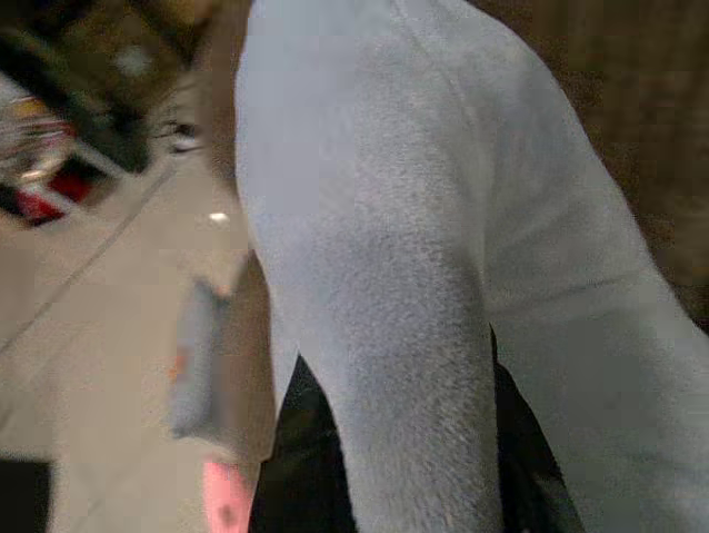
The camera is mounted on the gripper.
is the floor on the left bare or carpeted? The floor on the left is mostly bare, with pale tiles showing.
distance pixel <333, 359> and pixel <326, 290>
(Unit: centimeters) Just the number. 1.0
So how far is pixel <643, 61> from the fabric near <388, 279> in centimeters? Just the number. 34.5
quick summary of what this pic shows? A close-up of light grey fuzzy cloth draped over black gripper-like parts, with a brown surface on the right and a blurry tiled floor with assorted items on the left.
Range to the fabric near <388, 279> in centimeters? Just the number. 6.1
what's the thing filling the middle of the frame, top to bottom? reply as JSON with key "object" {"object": "light grey fuzzy fabric"}
